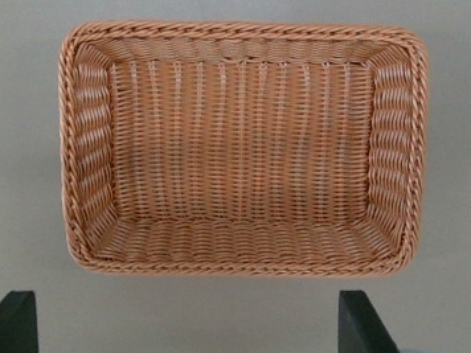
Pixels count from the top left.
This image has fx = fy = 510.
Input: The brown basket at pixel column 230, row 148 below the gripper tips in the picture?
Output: No.
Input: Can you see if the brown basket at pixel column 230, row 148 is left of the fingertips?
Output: No.
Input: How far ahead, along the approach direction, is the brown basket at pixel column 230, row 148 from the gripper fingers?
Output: 14.9 inches.
